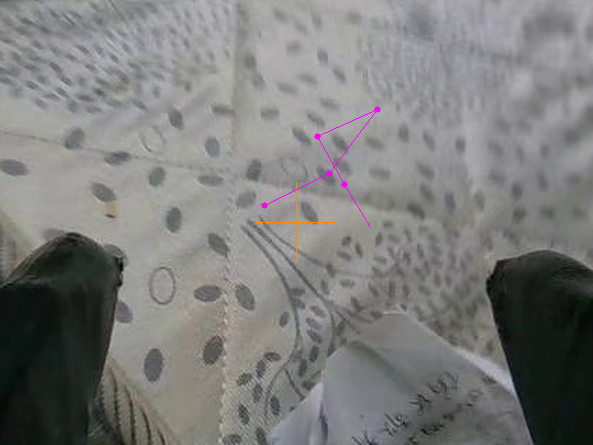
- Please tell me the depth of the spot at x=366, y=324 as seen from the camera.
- approx. 0.178 meters
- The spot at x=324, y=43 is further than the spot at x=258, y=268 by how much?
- approx. 0.068 meters
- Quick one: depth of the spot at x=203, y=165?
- approx. 0.186 meters
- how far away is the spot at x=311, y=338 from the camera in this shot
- approx. 0.168 meters
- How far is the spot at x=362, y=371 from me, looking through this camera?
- approx. 0.140 meters
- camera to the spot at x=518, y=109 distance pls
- approx. 0.267 meters
